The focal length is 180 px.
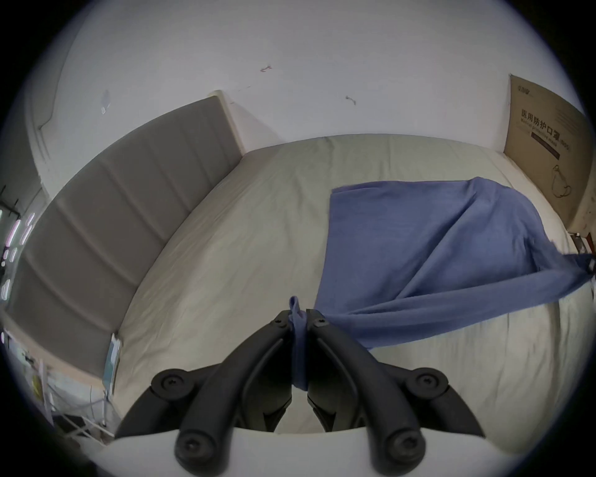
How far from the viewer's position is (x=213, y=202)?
0.525 m

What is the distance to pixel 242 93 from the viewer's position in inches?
24.54

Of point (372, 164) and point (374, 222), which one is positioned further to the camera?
point (372, 164)

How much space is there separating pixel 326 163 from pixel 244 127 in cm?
55.6

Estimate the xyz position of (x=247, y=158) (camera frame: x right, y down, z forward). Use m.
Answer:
(-0.240, -0.385, 0.761)

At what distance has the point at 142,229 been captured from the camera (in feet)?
1.200

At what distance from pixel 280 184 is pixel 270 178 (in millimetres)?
75

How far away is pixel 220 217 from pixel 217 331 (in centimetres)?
30.7

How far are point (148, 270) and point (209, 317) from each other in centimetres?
31.3

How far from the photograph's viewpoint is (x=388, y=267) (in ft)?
0.748

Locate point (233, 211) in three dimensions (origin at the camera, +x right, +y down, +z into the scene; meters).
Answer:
(-0.171, -0.074, 0.448)

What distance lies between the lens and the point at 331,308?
0.694ft

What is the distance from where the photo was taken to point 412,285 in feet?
0.661

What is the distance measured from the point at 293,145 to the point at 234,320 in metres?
0.734

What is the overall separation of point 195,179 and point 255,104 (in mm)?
472

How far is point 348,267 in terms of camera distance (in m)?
0.242

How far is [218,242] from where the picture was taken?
1.233ft

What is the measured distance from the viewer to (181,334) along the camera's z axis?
0.235 metres

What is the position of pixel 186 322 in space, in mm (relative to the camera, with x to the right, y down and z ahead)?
(-198, 148, 251)

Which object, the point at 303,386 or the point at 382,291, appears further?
the point at 382,291

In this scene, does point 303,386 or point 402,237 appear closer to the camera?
point 303,386

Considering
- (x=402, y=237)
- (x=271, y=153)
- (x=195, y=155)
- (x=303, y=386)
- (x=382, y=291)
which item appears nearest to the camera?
(x=303, y=386)

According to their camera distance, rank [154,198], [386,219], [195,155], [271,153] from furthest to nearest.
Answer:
[271,153]
[195,155]
[154,198]
[386,219]
